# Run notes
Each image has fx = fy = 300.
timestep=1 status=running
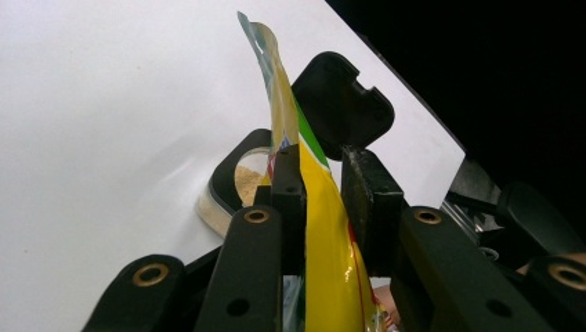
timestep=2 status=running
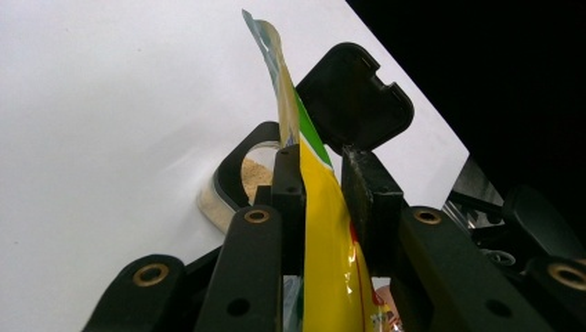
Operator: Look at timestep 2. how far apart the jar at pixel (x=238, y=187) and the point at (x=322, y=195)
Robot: ~4.9 in
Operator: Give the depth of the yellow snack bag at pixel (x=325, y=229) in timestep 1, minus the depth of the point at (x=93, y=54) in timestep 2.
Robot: -7.1 in
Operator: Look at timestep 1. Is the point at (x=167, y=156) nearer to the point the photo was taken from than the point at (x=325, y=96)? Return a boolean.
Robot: false
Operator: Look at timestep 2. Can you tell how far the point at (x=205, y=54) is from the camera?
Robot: ~12.5 in
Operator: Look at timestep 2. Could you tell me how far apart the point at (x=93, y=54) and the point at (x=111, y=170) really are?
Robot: ~4.3 in
